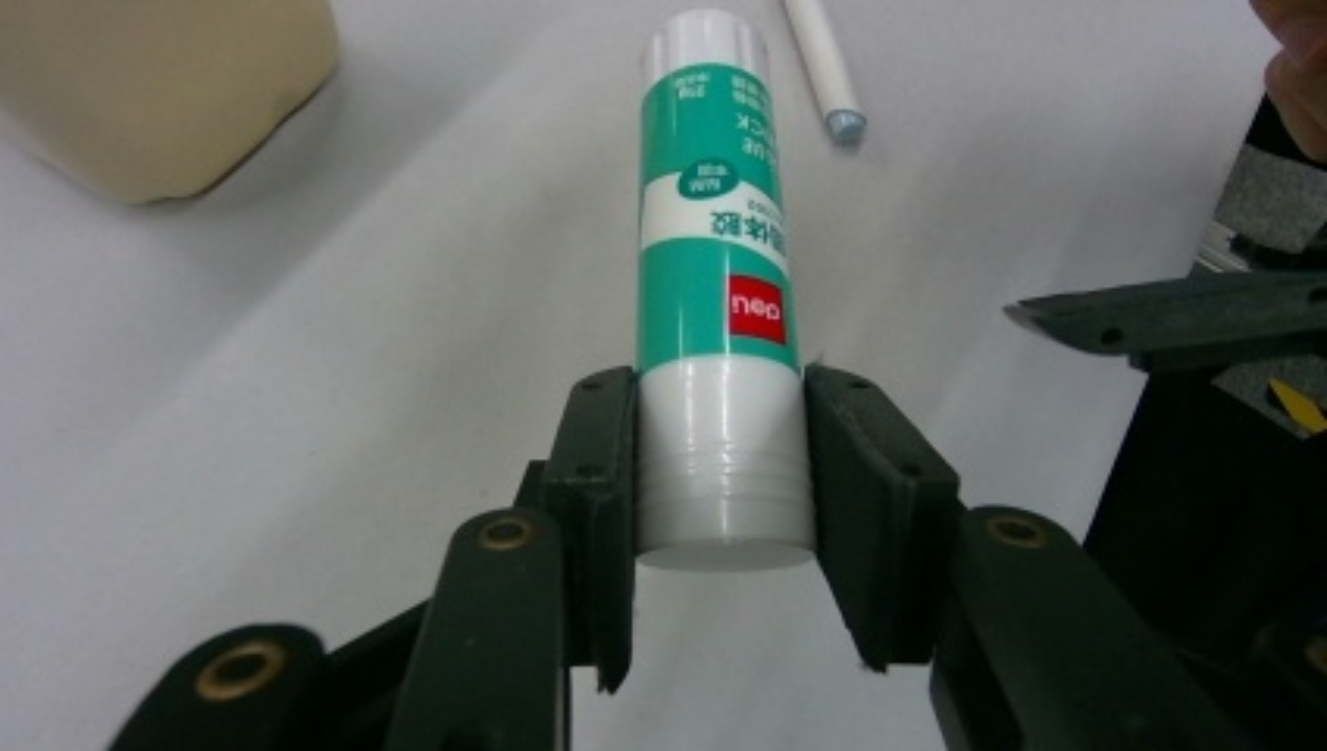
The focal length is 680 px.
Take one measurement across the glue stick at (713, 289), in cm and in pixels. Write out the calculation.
Real span ≈ 2.1 cm
Endpoints: (640, 289), (790, 289)
Apparent span = 790 - 640 = 150 px
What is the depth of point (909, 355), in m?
0.205
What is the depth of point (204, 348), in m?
0.178
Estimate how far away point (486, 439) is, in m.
0.179
